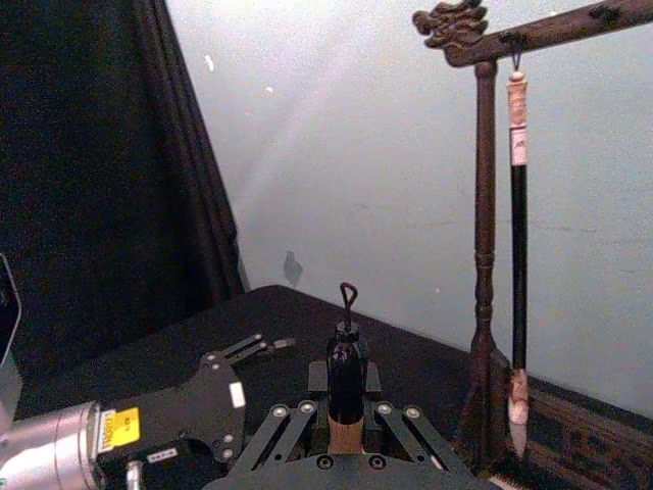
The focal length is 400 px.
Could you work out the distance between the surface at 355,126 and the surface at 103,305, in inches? Somewhere around 25.7in.
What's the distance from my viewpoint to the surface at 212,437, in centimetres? Looks like 26.0cm.
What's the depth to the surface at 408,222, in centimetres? 52.4cm or so.
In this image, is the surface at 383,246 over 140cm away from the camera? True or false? false
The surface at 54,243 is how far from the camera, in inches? Depth: 30.2in.
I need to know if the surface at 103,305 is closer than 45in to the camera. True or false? true
